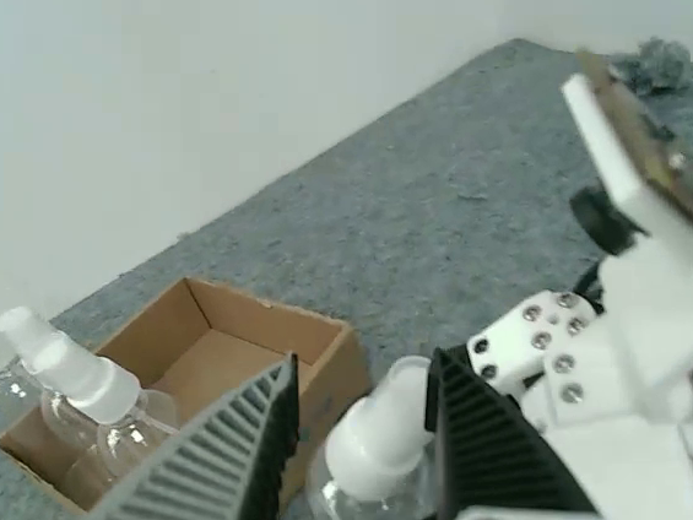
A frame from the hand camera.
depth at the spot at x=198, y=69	0.503 meters.
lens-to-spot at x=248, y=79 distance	0.537 meters.
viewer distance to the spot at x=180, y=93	0.501 meters.
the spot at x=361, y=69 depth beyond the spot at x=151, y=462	0.528 meters.
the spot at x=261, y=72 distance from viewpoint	0.543 meters.
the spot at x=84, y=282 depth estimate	0.516 meters.
